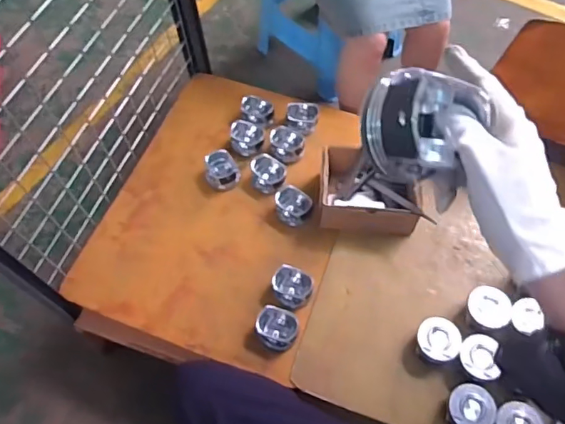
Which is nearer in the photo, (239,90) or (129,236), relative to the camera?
(129,236)

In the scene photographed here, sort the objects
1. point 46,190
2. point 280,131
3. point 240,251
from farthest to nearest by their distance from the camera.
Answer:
point 280,131, point 240,251, point 46,190

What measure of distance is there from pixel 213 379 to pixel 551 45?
85.7 centimetres

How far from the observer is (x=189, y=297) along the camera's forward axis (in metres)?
0.972

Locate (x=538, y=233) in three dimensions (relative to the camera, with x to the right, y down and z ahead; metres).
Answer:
(0.152, 0.013, 0.295)

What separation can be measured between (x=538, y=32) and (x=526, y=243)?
2.625 feet

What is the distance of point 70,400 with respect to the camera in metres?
1.139

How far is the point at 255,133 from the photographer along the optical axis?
1132mm

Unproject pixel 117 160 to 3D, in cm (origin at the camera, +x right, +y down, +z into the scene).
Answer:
(-35.4, -10.9, 106.2)

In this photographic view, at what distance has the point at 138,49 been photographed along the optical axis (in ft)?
3.328

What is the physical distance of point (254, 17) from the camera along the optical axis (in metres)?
1.653

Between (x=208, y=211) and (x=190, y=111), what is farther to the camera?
(x=190, y=111)

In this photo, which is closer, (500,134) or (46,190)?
(500,134)

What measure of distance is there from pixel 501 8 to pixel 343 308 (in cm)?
148.1

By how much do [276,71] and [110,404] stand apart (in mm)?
1099

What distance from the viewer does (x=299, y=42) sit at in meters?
1.415

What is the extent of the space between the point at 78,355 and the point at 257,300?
497 millimetres

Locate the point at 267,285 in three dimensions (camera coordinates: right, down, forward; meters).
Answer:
(-0.030, 0.141, 0.959)

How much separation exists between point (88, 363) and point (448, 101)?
1.077 m

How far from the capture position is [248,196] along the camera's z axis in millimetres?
1076

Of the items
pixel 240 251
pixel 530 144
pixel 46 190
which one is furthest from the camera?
pixel 240 251

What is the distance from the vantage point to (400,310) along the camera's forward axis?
923 mm

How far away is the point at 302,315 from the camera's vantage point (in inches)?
36.81
